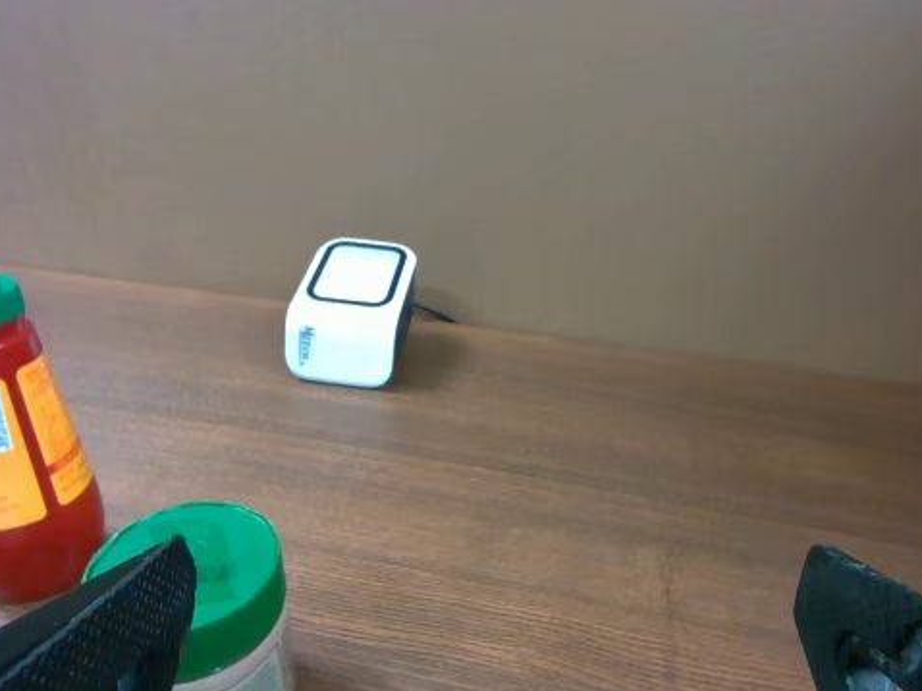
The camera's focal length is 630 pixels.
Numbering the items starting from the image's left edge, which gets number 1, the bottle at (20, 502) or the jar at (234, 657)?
the bottle
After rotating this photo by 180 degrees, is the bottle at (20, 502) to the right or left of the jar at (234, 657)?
right
